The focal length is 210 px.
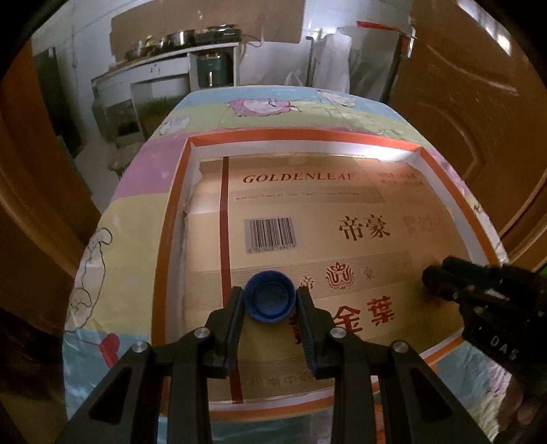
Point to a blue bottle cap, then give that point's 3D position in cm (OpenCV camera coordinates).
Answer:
[269,296], at (-0.1, 3.2, 11.5)

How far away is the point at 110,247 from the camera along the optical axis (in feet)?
0.464

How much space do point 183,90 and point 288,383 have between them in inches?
77.02

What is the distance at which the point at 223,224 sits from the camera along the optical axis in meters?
0.154

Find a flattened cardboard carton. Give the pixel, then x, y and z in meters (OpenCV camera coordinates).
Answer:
[307,212], at (0.029, -0.021, 0.165)

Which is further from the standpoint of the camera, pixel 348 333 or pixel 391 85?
pixel 391 85

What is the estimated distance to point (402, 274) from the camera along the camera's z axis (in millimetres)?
141

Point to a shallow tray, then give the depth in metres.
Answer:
(301, 135), 0.202 metres

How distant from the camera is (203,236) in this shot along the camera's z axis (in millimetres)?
148

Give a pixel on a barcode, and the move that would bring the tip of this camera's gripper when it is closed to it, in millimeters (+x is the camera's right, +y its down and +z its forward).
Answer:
[269,235], offset (-1, -37, 20)

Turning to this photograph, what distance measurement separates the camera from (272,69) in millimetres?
1413

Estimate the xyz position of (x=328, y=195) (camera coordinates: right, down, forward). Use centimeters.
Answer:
(5.0, -3.8, 17.9)

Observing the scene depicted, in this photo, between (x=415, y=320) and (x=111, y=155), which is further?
(x=111, y=155)

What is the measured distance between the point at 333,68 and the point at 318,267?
136.5 centimetres

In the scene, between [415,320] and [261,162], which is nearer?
[415,320]

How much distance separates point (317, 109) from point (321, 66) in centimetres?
110.1

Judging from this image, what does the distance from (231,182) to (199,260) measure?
0.272ft

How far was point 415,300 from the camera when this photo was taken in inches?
5.10

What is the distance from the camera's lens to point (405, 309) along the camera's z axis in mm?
126

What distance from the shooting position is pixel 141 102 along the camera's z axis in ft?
3.951

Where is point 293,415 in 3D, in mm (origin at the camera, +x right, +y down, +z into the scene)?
(10, 80, 70)
